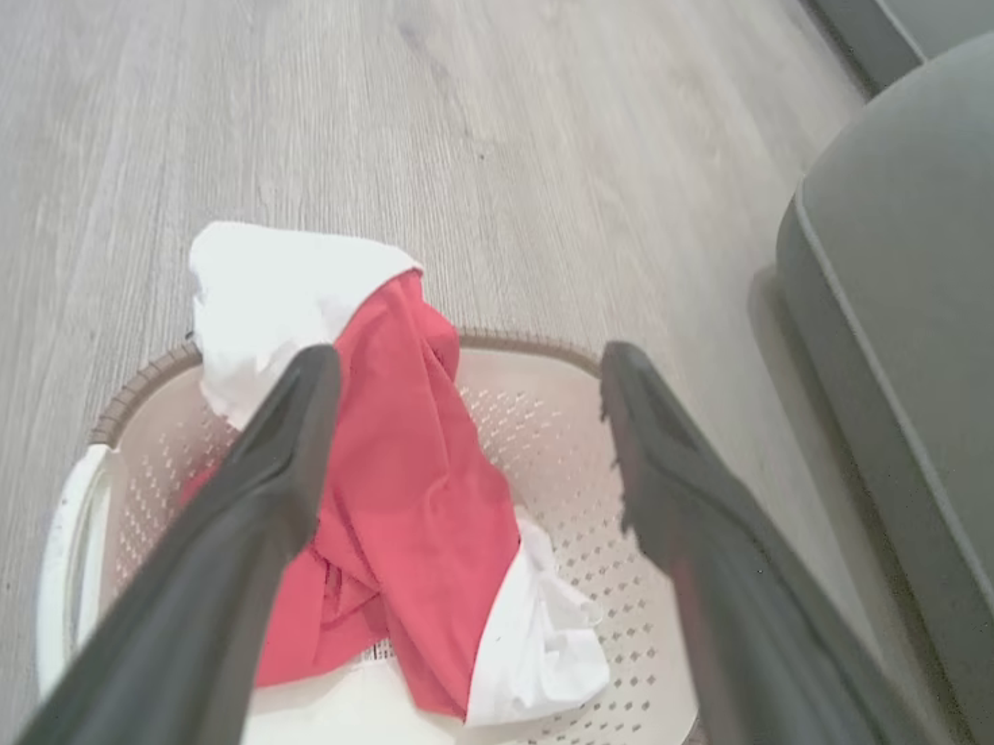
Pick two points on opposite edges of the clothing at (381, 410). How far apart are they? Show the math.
Real size ≈ 29.1 cm
Endpoints: (348, 237), (440, 714)
Size in the image = √((440 - 348)² + (714 - 237)²) = 486 px
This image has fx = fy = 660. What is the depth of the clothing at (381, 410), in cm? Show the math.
Distance = focal length × real size / size in the image = 660 × 29.1 / 486 = 39.5 cm
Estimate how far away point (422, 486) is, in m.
0.398
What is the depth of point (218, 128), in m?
0.616
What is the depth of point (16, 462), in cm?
41.4
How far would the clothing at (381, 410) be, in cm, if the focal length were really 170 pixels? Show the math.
Distance = focal length × real size / size in the image = 170 × 29.1 / 486 = 10.2 cm
